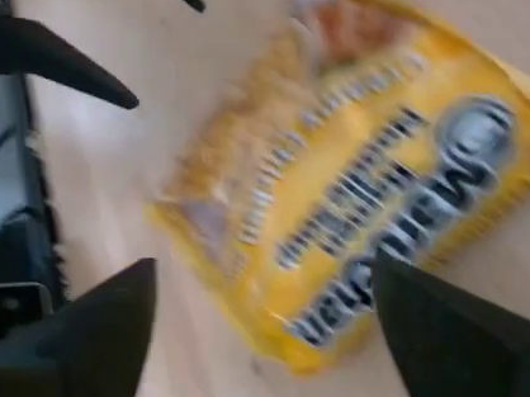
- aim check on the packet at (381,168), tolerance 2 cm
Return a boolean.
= false
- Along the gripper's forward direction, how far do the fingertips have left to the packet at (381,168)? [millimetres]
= 34
